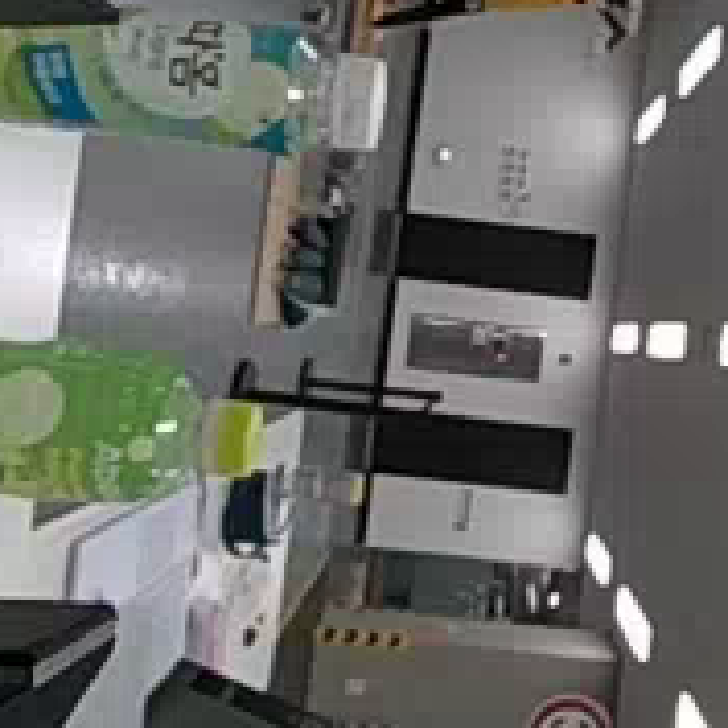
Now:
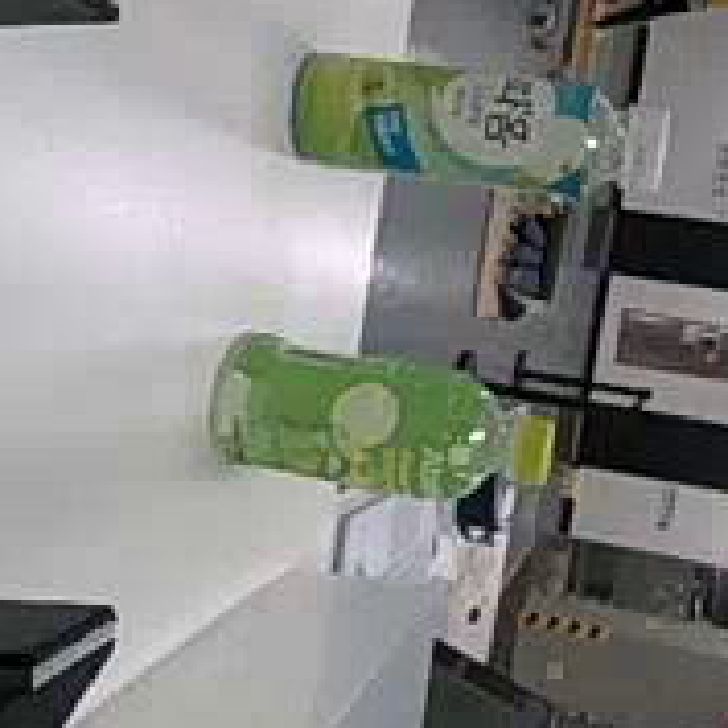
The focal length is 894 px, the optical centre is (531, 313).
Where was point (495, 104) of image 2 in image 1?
[180, 46]
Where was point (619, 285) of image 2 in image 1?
[407, 289]
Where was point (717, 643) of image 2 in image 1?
[519, 639]
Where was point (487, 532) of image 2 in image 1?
[258, 546]
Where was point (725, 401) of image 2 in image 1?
[515, 399]
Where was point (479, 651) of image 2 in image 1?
[255, 675]
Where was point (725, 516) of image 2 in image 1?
[521, 513]
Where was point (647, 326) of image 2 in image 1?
[437, 330]
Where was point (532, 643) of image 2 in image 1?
[330, 660]
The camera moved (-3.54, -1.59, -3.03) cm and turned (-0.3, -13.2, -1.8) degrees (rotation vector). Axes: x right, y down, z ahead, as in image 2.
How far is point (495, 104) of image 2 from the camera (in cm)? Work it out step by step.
In image 1: (180, 46)
Lens distortion: small
Without the rotation = (180, 46) rotated by (0.3, 13.2, 1.8) degrees = (409, 50)
Disparity in x = 409 - 495 = -86 px
Pixels from centre = 409 - 531 = -122 px
Depth = (focal length × move right - pixels from centre × move ahead) / disparity = (894 × (-3.54) - (-122) × (-3.03)) / (-86) = (-3164.76 - 369.66) / (-86) = -3534.42 / (-86) = 41.1 cm
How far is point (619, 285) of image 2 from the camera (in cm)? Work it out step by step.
In image 1: (407, 289)
Lens distortion: small
Without the rotation = (407, 289) rotated by (0.3, 13.2, 1.8) degrees = (615, 284)
Disparity in x = 615 - 619 = -4 px, too small to triangulate
Depth ≈ 948.9 cm
